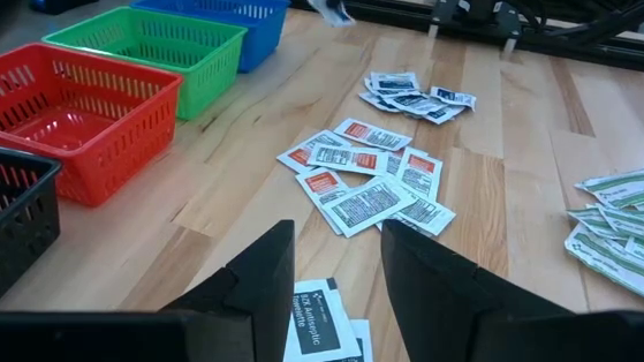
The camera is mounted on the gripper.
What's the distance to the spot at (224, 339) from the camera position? 44 millimeters
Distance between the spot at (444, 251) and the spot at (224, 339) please 56 millimeters
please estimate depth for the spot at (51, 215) 206 millimeters
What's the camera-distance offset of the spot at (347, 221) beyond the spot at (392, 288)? 158 millimeters
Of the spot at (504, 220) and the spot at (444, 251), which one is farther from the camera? The spot at (504, 220)
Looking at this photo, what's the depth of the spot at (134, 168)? 268 millimeters
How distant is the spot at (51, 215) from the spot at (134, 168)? 70 millimeters
